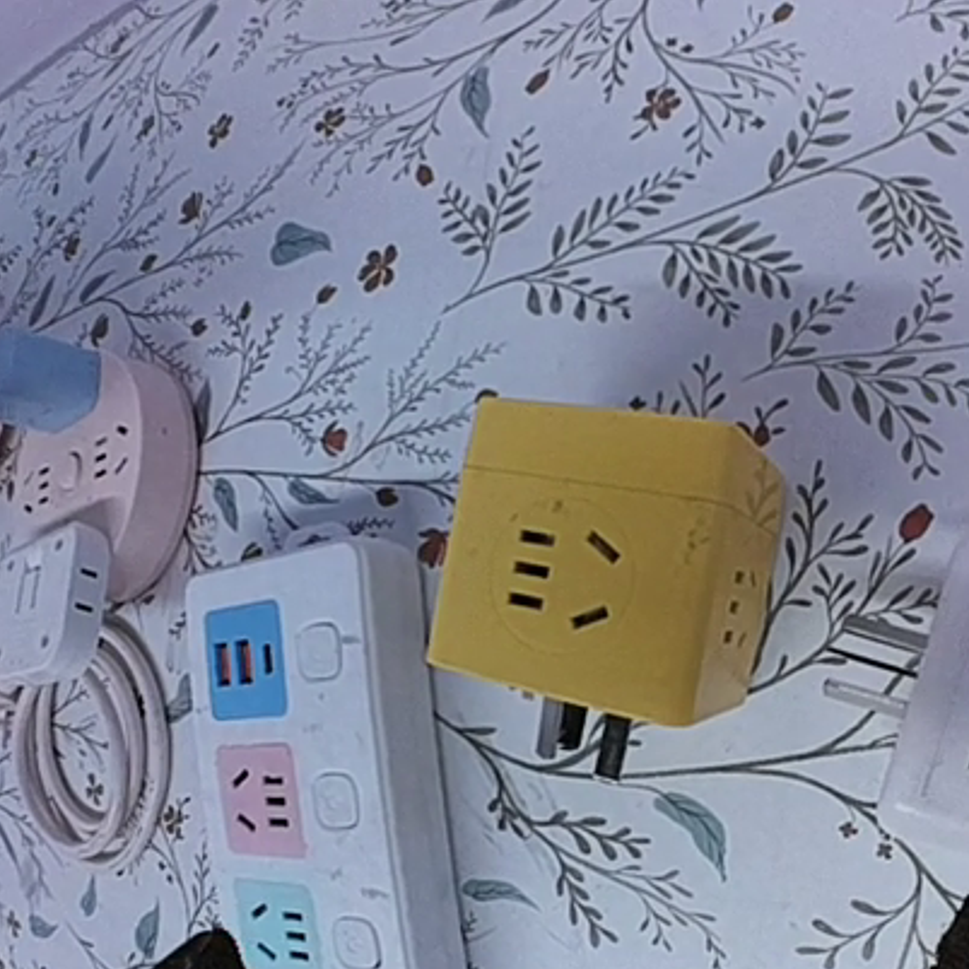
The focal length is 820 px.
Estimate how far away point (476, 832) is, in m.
0.229
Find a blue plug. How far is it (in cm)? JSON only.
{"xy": [34, 384], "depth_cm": 25.3}
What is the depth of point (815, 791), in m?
0.193
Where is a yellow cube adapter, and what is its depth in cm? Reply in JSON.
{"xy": [613, 541], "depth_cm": 15.6}
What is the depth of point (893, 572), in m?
0.191
